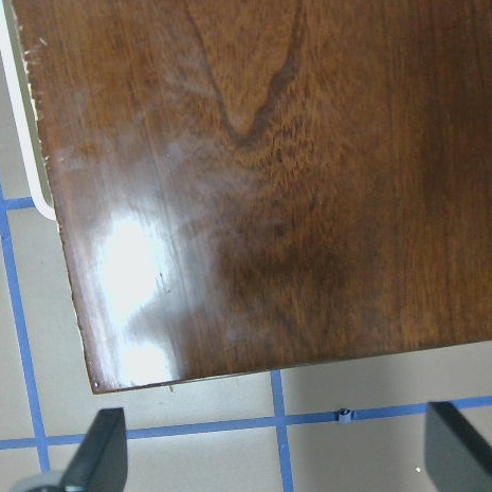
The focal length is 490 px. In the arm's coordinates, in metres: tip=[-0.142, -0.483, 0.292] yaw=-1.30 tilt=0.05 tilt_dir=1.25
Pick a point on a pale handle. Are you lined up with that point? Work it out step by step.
Pale handle: pixel (14, 102)
Going straight down, the gripper lands at: (267, 339)
Offset right in the picture ~ -0.149 m
Offset up in the picture ~ 0.132 m
Picture right, in the arm's axes = (cos(yaw), sin(yaw)) = (cos(-1.30), sin(-1.30)) = (0.267, -0.964)
Picture up, in the arm's axes = (-sin(yaw), cos(yaw)) = (0.964, 0.267)
Move = offset right * picture right + offset up * picture up = -0.149 * (0.267, -0.964) + 0.132 * (0.964, 0.267) = (0.087, 0.179) m
New position = tip + move = (-0.142, -0.483) + (0.087, 0.179) = (-0.055, -0.304) m
Distance to move = sqrt(0.087**2 + 0.179**2) = 0.199 m
Lined up (within 0.02 m)? 0.199 >= 0.02, so no
